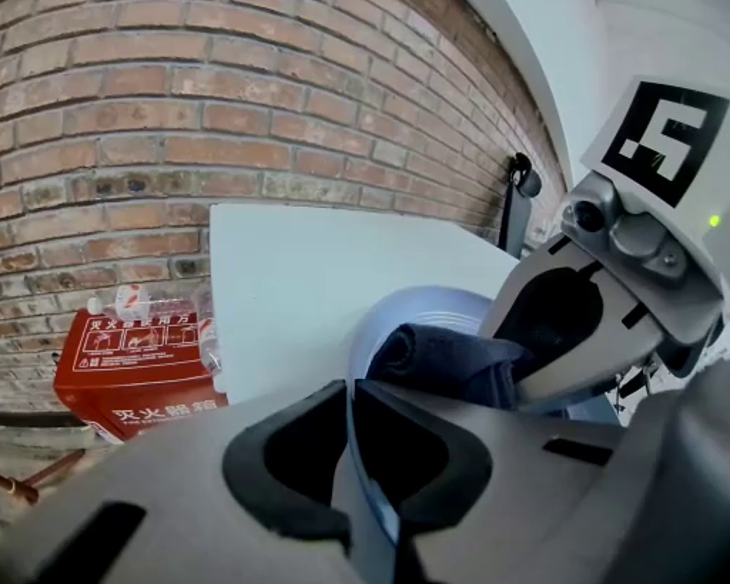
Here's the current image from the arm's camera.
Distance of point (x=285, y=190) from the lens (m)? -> ~0.401 m
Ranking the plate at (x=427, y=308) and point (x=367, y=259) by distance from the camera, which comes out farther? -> point (x=367, y=259)
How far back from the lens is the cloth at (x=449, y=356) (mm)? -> ~109 mm
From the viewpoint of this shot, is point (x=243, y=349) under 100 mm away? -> no
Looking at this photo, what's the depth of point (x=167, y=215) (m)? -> ~0.290 m
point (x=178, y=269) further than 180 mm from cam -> yes
